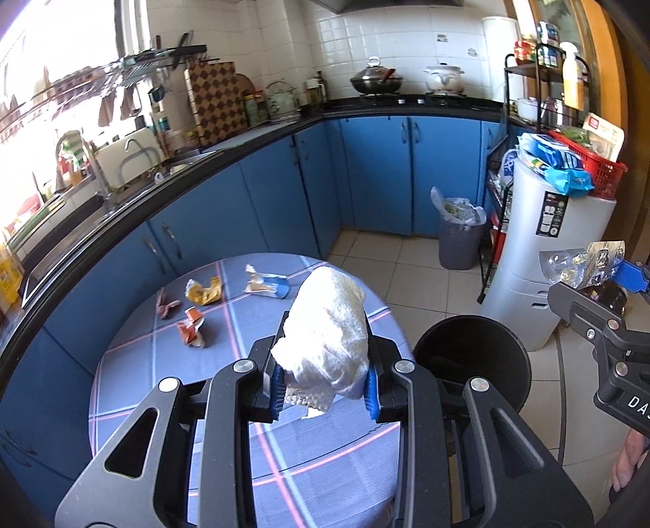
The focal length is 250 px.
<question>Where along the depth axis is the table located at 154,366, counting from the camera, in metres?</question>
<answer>Maybe 0.330 m.</answer>
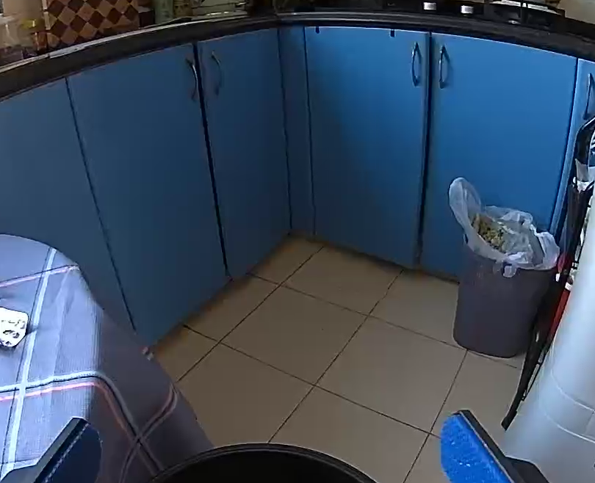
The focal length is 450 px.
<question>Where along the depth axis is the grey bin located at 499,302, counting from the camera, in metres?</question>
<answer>Maybe 1.000 m.</answer>
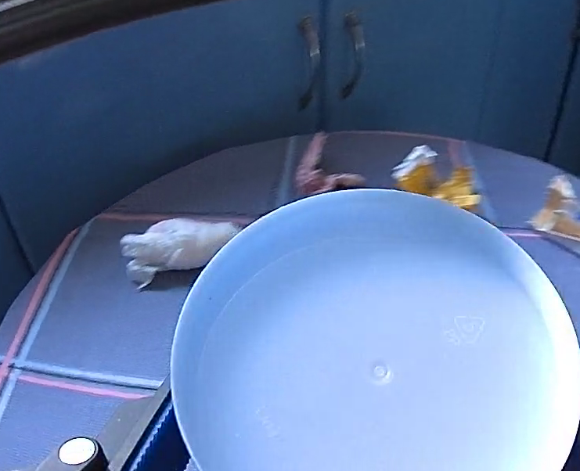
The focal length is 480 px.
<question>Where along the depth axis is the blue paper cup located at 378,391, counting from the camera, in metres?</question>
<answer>Maybe 0.076 m.</answer>
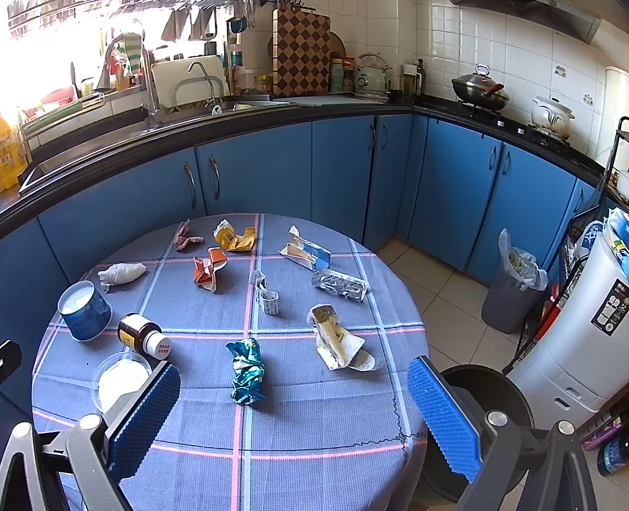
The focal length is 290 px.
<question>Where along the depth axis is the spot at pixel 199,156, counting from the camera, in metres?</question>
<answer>Maybe 0.579 m.</answer>
